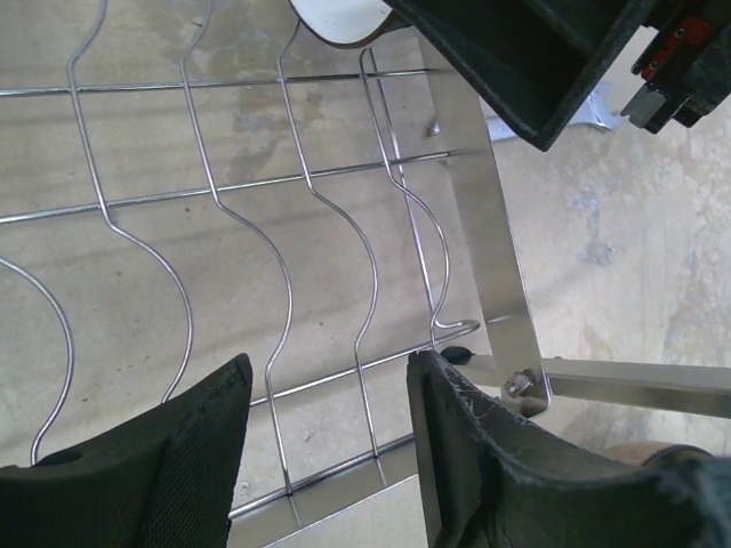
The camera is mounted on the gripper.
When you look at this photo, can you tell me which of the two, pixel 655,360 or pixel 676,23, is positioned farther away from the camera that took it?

pixel 655,360

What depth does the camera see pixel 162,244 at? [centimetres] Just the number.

22

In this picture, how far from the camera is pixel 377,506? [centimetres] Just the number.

25

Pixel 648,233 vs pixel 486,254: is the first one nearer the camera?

no

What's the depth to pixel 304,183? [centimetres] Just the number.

25

